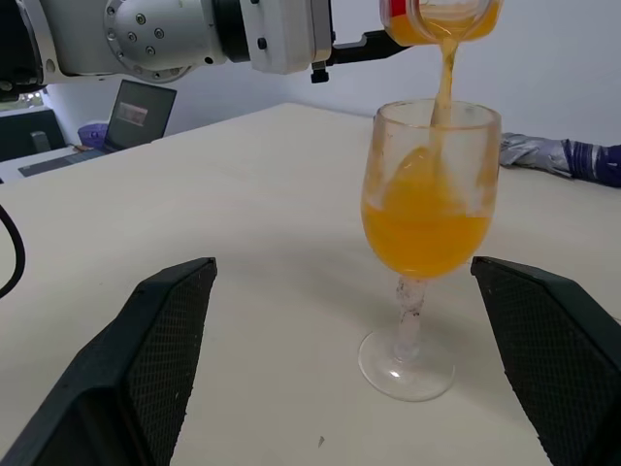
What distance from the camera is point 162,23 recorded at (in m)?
0.231

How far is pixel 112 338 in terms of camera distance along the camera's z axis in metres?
0.064

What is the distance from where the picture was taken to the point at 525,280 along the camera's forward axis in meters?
0.082

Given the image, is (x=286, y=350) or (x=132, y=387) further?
(x=286, y=350)

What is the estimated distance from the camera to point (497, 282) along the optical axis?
94mm

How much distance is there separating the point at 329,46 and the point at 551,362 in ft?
0.626

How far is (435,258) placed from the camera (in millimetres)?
206

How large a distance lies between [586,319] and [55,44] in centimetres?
29.6

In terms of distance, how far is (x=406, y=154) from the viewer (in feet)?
0.602

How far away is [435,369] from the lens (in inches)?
10.84

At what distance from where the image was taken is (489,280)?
0.098 m

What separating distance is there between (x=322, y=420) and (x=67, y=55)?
0.283m

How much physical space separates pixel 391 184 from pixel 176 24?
0.165 metres

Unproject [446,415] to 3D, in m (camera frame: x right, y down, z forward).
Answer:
(0.089, 0.118, 0.246)

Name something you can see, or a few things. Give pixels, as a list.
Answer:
- wine glass (423, 244)

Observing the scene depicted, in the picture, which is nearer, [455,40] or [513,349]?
[513,349]

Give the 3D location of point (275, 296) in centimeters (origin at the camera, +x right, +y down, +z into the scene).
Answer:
(-3.1, 5.8, 34.9)

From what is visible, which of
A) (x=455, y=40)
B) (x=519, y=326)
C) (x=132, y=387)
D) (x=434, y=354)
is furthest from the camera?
(x=434, y=354)
